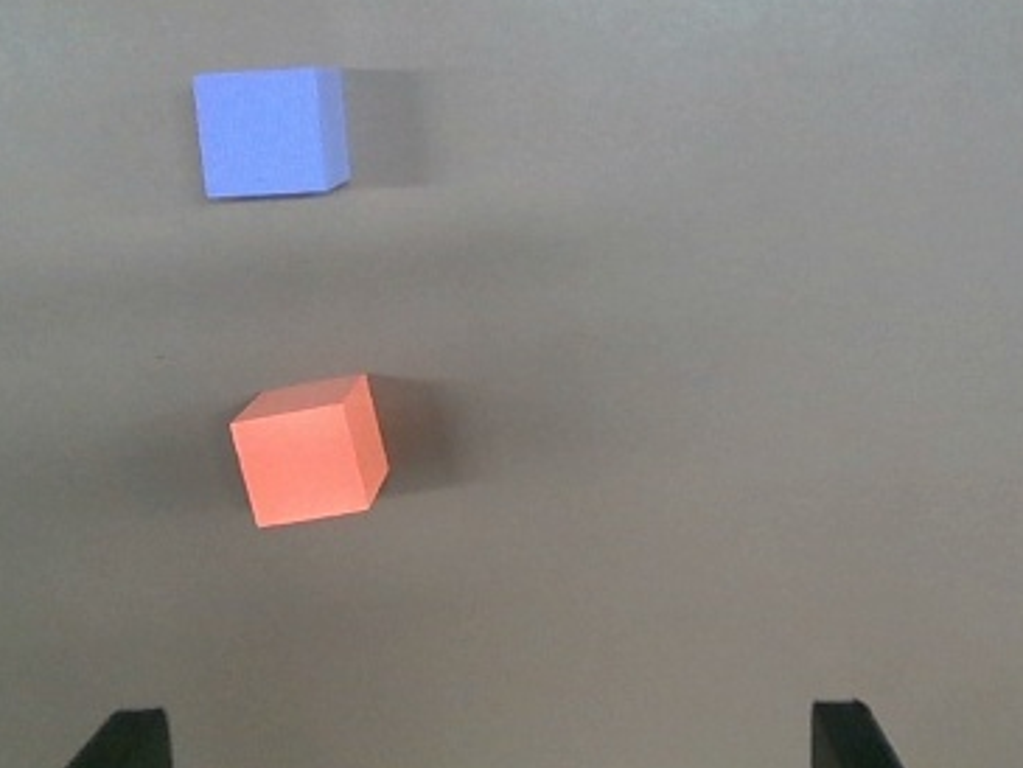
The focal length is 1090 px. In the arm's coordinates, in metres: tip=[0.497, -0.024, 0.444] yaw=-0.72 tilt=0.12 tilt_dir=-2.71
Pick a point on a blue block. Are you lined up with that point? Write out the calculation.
Blue block: at (267, 124)
Spot straight below the gripper: (577, 249)
Gap right in the image ~ -0.151 m
Gap up in the image ~ 0.074 m
Image right, in the arm's axes = (cos(yaw), sin(yaw)) = (cos(-0.72), sin(-0.72)) = (0.752, -0.659)
Image up, in the arm's axes = (-sin(yaw), cos(yaw)) = (0.659, 0.752)
Move = gap right * image right + gap up * image up = -0.151 * (0.752, -0.659) + 0.074 * (0.659, 0.752) = (-0.065, 0.155) m
Target = tip + move = (0.497, -0.024) + (-0.065, 0.155) = (0.432, 0.131) m
Distance to move = sqrt((-0.065)**2 + 0.155**2) = 0.168 m
Lined up (within 0.02 m)? 0.168 >= 0.02, so no
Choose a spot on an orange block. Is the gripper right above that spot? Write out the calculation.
Orange block: at (312, 455)
Spot straight below the gripper: (577, 249)
Gap right in the image ~ -0.142 m
Gap up in the image ~ -0.102 m
Image right, in the arm's axes = (cos(yaw), sin(yaw)) = (cos(-0.72), sin(-0.72)) = (0.752, -0.659)
Image up, in the arm's axes = (-sin(yaw), cos(yaw)) = (0.659, 0.752)
Move = gap right * image right + gap up * image up = -0.142 * (0.752, -0.659) + (-0.102) * (0.659, 0.752) = (-0.174, 0.017) m
Target = tip + move = (0.497, -0.024) + (-0.174, 0.017) = (0.323, -0.007) m
Distance to move = sqrt((-0.174)**2 + 0.017**2) = 0.175 m
Lined up (within 0.02 m)? 0.175 >= 0.02, so no
